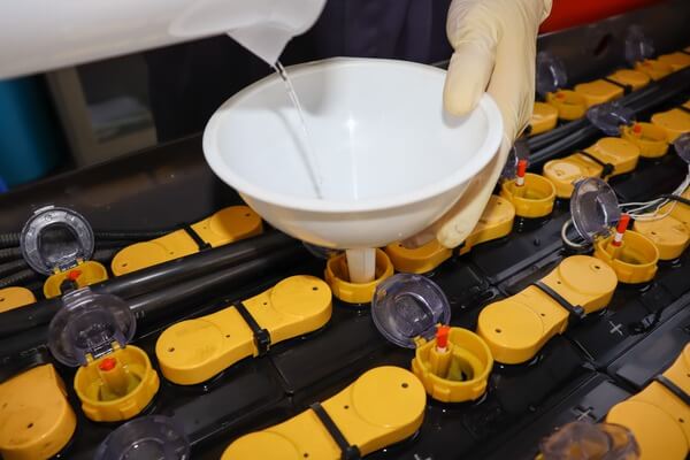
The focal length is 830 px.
In the real world, how wide is the transparent dome cap @ 90,327? 0.046 m
Is it the transparent dome cap @ 90,327 or the funnel rim that's farther from the camera? The transparent dome cap
I'm about to grab the white funnel. How wide is it? 0.151 m
Give me the direct distance from the yellow plastic connector @ 234,331 to the funnel rim @ 366,202. 0.133 m
Now find how far the yellow battery vent cap @ 102,355 is from the transparent dome cap @ 90,327. 0.018 m
Sanity check: how long is the funnel rim really? 0.128 m
What's the actual width across the yellow battery vent cap @ 102,355? 0.038 m
